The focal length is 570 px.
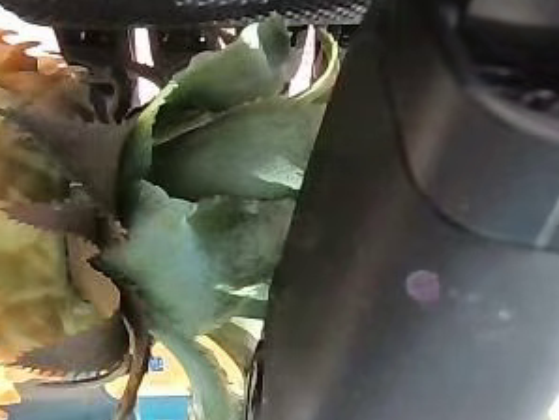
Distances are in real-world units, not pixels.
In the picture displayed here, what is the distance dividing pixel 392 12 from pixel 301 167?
36 mm

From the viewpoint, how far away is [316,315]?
71mm

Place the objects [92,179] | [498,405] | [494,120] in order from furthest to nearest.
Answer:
1. [92,179]
2. [498,405]
3. [494,120]

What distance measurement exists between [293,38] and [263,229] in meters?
0.03

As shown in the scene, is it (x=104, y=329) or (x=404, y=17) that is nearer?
(x=404, y=17)

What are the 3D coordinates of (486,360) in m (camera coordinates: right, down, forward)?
(0.022, 0.016, 0.065)

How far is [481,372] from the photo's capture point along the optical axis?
0.216 ft

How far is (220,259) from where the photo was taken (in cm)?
9.4

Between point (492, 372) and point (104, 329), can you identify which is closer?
point (492, 372)

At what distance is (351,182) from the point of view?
2.42 inches

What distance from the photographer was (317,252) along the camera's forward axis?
0.227ft

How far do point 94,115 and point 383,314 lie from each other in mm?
72

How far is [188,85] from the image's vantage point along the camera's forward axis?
0.10 meters

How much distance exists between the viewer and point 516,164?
0.05 m

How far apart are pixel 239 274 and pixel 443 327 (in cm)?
3.9

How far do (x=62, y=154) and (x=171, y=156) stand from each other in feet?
0.06

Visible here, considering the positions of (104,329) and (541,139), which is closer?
(541,139)

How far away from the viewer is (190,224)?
0.302 feet

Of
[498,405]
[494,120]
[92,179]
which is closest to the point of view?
[494,120]

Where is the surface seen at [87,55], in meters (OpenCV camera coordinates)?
(-0.037, -0.029, 0.105)

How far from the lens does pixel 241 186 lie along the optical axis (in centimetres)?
9.5

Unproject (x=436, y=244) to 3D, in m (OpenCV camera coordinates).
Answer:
(0.015, 0.003, 0.057)
